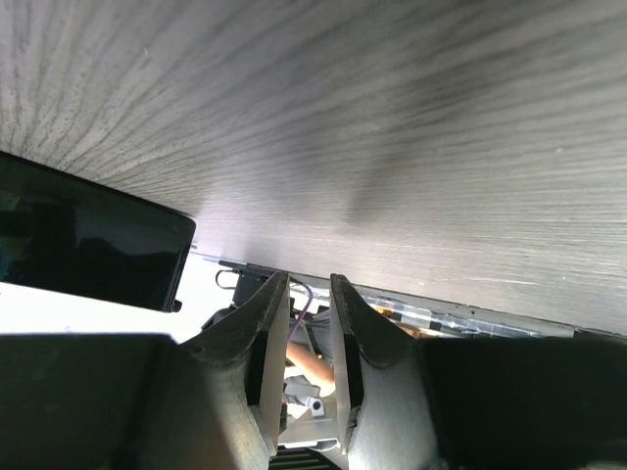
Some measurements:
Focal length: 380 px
1. Which is closer: the spot at 414,116, the spot at 50,152? Reply in plain English.
The spot at 414,116, I think.
2. Is the spot at 296,168 nearer to the point the photo was taken from than the spot at 199,199? Answer yes or no.
Yes.
3. Distance from the spot at 199,199 to the spot at 23,202? Reply in plain English.
About 77mm.
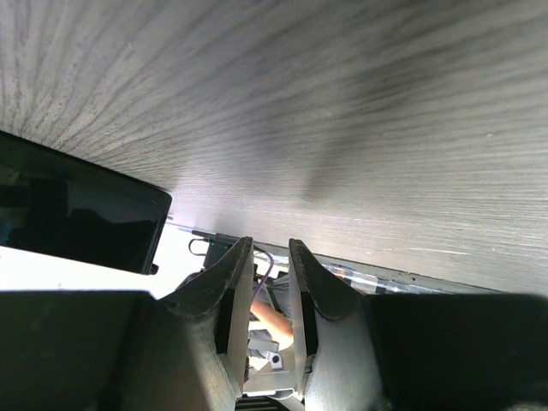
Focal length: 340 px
4. Which is closer: the spot at 474,236, the spot at 256,153? Reply in plain English.
The spot at 256,153, I think.
5. Is the spot at 67,190 nearer to the point the photo was taken from than the spot at 492,24? Answer yes or no.
No.
6. Distance from the spot at 500,282 to the spot at 256,153? Reply in plain English.
About 207mm.
